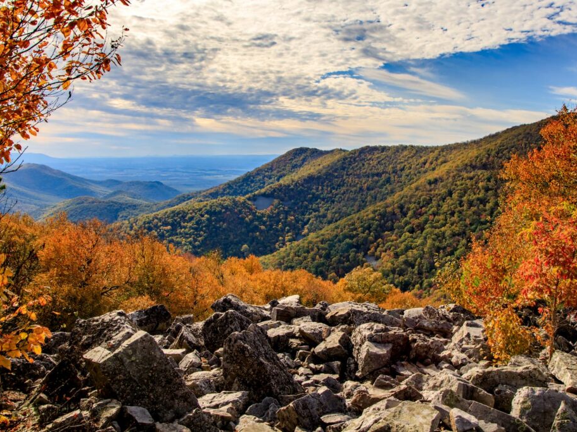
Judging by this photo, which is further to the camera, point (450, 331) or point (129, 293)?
point (129, 293)

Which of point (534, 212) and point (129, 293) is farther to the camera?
point (129, 293)

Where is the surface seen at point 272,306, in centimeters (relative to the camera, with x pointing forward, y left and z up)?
(2312, 105, -582)

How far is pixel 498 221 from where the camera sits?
37362 millimetres

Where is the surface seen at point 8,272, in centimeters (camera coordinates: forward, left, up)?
(443, 354, -71)

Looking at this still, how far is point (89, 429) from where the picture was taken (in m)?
6.75

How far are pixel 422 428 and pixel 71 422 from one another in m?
6.50

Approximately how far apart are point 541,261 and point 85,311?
1083 inches

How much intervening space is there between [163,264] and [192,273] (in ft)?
33.2

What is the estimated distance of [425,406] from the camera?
7426mm

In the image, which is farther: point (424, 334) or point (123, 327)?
point (424, 334)

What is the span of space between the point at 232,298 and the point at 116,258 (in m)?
22.1

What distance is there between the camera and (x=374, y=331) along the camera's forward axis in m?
14.7

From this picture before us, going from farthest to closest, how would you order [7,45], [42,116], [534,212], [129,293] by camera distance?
[129,293] → [534,212] → [42,116] → [7,45]

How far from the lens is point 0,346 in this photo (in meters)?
3.77

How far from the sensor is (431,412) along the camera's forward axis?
7121 mm

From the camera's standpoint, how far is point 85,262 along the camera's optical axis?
28962 millimetres

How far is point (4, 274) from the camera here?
14.6 ft

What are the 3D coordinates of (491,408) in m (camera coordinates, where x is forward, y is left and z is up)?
(7.99, -4.40, -4.20)

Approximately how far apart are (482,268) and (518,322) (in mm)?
8131

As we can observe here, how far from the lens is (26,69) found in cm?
535

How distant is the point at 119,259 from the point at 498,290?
32635mm

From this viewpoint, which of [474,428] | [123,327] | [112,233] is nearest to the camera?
[474,428]
